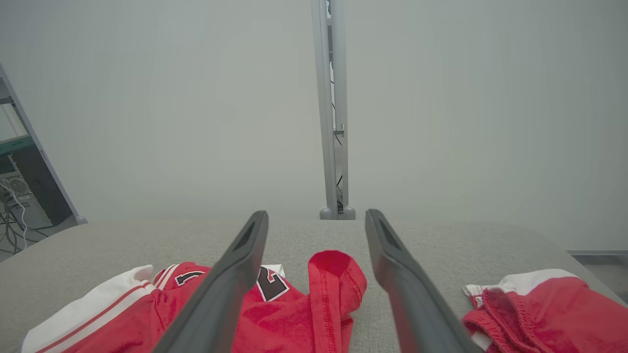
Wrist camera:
Please tell me the depth of the point at (x=310, y=69) as seen from the camera. 626 millimetres
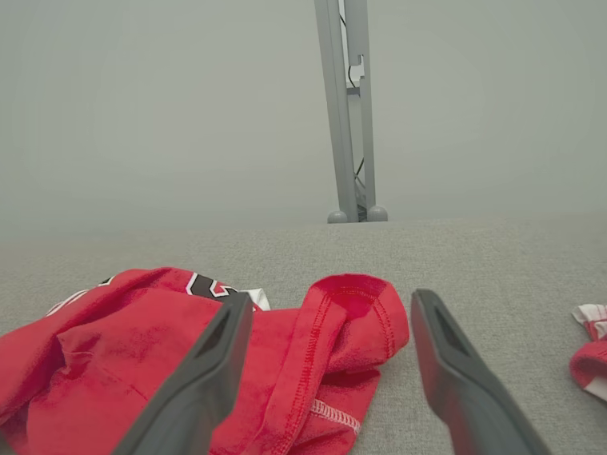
Please tell me the depth of the point at (x=185, y=117) as seen from the camera. 723 millimetres
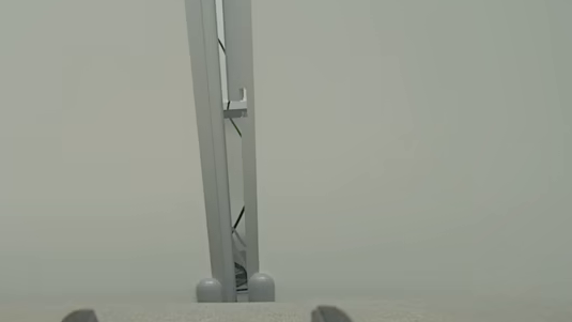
Please tell me the depth of the point at (x=483, y=42) as seen from the camera. 694 millimetres
